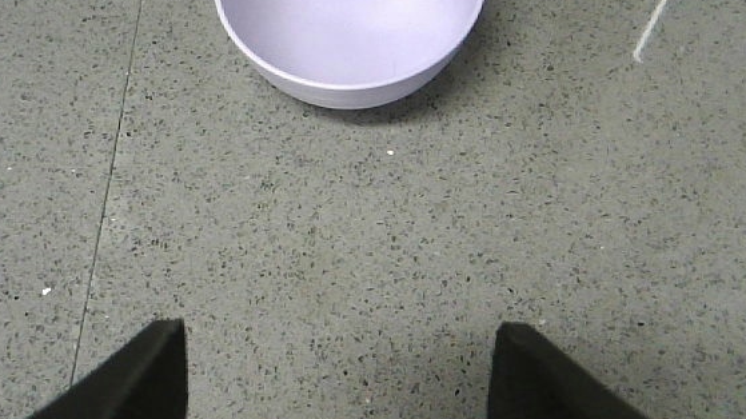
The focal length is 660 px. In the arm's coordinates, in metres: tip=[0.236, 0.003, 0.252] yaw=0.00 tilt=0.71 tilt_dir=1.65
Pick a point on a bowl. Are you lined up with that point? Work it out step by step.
Bowl: at (348, 2)
Going straight down, the gripper lands at: (361, 409)
Gap right in the image ≈ -0.008 m
Gap up in the image ≈ 0.220 m
Image right, in the arm's axes = (cos(yaw), sin(yaw)) = (cos(0.00), sin(0.00)) = (1.000, 0.000)
Image up, in the arm's axes = (-sin(yaw), cos(yaw)) = (0.000, 1.000)
Move = gap right · image right + gap up · image up = -0.008 · (1.000, 0.000) + 0.220 · (0.000, 1.000) = (-0.008, 0.220) m
Goal = tip + move = (0.236, 0.003) + (-0.008, 0.220) = (0.228, 0.223) m
Length of the move = √((-0.008)² + 0.220²) = 0.220 m
Lined up (within 0.02 m)? 0.220 ≥ 0.02, so no
